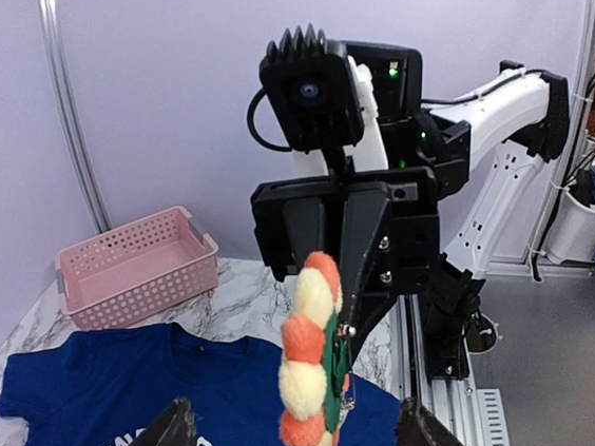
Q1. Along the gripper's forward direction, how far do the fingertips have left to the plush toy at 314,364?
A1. 0.5 centimeters

